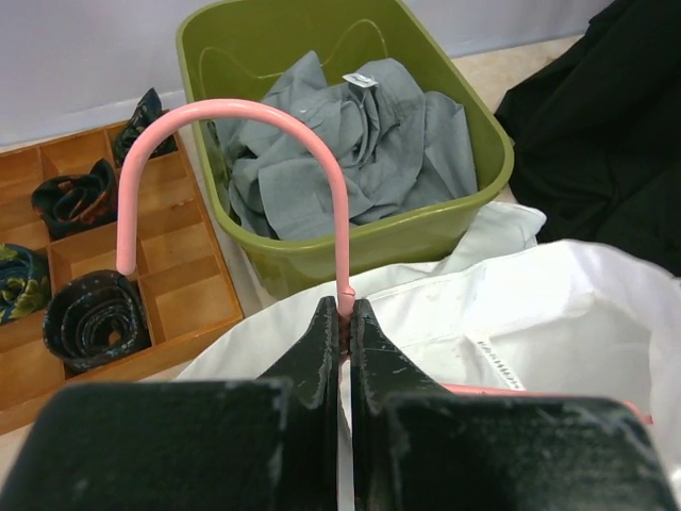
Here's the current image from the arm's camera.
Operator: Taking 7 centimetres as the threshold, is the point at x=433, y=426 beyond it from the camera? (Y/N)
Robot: N
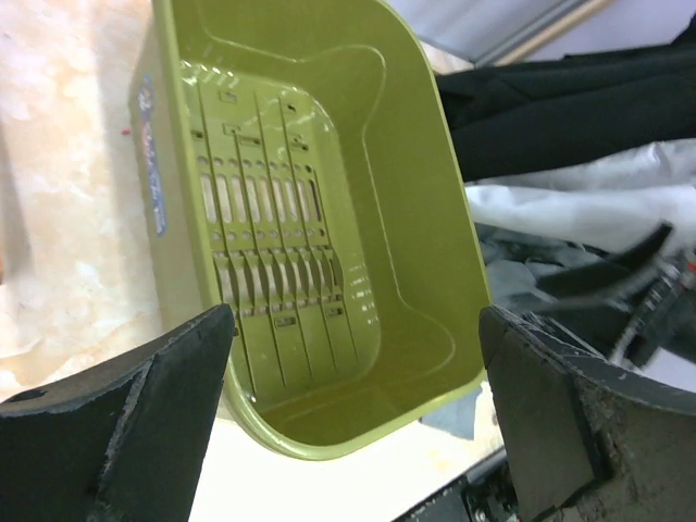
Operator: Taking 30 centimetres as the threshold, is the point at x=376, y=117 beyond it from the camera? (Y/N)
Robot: Y
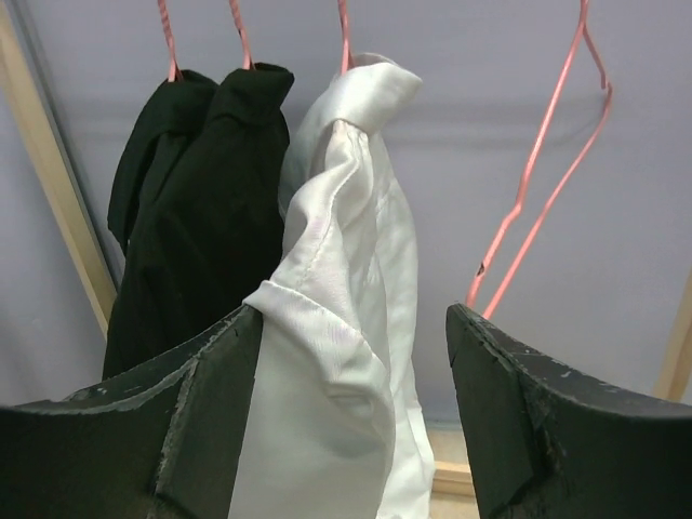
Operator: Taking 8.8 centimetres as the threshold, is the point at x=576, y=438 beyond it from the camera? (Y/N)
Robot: N
